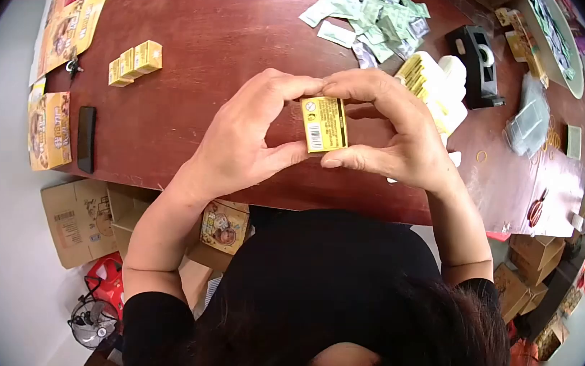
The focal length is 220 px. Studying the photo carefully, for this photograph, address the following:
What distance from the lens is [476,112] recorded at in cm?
28.9

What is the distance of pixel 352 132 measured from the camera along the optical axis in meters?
0.343

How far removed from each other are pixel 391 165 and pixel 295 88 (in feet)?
0.336

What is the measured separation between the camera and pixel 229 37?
301 millimetres

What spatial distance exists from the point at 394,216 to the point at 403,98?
223mm

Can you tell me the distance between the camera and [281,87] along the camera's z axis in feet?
0.496

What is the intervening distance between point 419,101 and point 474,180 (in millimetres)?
312

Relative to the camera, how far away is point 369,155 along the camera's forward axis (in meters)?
0.178

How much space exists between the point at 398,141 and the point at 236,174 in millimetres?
141

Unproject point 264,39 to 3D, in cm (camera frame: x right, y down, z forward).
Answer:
(-4.5, -23.2, 29.9)

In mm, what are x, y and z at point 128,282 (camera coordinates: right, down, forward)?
(-224, 132, 216)

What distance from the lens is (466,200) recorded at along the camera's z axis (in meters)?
0.201

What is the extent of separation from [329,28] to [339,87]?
0.219 meters

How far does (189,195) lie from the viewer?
20.1 cm

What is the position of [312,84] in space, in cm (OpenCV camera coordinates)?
(1.6, -7.8, 16.1)

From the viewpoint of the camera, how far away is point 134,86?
0.328 meters

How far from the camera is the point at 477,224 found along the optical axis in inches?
8.47

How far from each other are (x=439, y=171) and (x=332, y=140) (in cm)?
10.6
